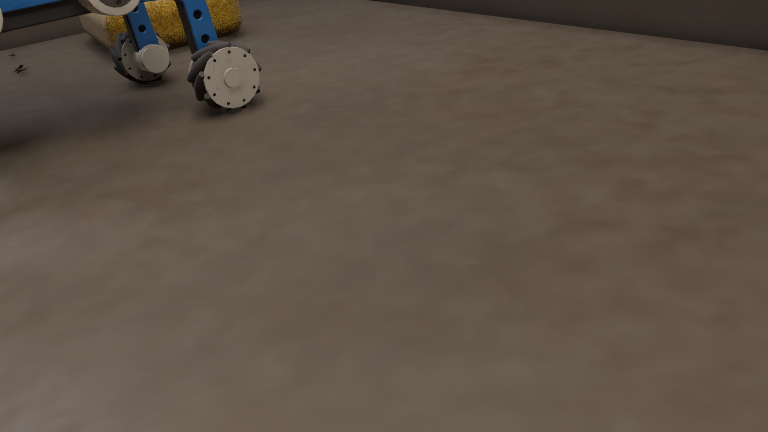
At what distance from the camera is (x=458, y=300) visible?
0.55m

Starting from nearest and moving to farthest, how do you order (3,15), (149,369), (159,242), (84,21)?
(149,369) < (159,242) < (3,15) < (84,21)

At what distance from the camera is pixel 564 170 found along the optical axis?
2.467ft

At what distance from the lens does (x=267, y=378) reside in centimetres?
49.8

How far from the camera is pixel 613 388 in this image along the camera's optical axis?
1.436 feet

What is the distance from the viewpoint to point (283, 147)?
37.72 inches

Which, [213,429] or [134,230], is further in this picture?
[134,230]

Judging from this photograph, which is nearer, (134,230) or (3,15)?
(134,230)

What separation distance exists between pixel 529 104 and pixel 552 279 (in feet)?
1.55

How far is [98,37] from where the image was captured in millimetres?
1855

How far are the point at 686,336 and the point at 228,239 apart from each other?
1.515 ft

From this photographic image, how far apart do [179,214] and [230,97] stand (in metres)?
0.41

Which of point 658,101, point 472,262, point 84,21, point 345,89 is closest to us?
point 472,262

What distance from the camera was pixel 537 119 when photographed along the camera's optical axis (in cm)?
91.2

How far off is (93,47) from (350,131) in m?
1.40

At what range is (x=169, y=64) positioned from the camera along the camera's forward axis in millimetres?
1473

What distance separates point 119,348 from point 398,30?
1.21 meters

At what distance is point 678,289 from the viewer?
0.52 metres

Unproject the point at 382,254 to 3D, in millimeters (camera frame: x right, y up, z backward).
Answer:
(-1, -38, -640)

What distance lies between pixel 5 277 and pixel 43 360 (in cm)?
20.0

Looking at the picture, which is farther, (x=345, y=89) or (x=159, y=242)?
(x=345, y=89)

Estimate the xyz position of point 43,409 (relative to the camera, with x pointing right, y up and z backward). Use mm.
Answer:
(-261, -148, -502)

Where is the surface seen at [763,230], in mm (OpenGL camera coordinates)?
(336, -13, -582)
